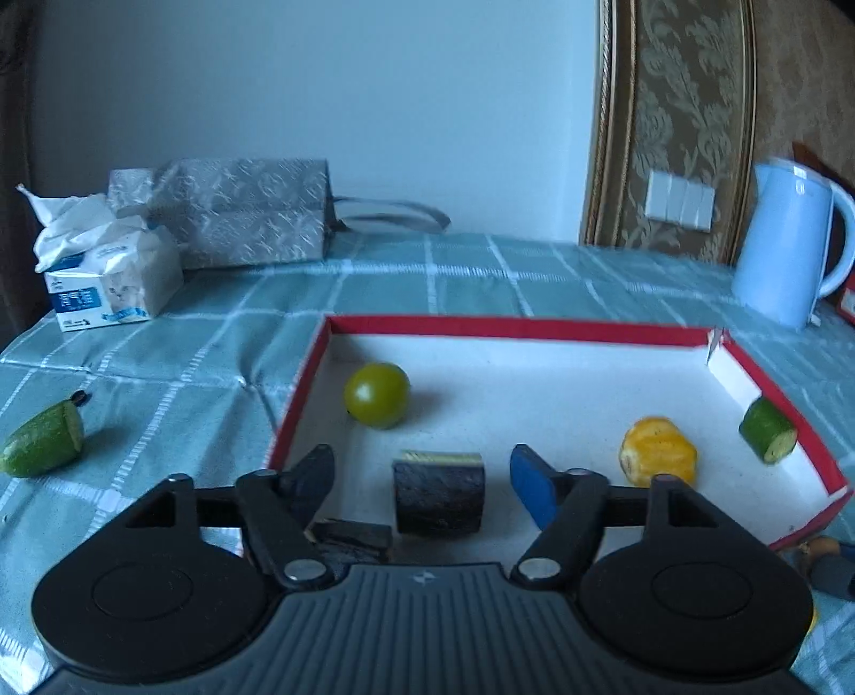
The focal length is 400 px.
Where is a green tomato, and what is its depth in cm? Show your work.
Pixel: (378, 389)
Edges: (344, 395), (409, 395)
Size in pixels = 409 − 344 = 65 px
Real size ≈ 3.4 cm
Depth = focal length × real size ÷ size in pixels = 400 × 3.4 ÷ 65 = 20.9 cm
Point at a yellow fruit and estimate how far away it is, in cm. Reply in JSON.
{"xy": [654, 447], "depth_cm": 17.8}
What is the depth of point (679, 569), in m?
0.052
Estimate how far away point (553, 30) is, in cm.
50.7
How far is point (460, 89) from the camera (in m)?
0.576
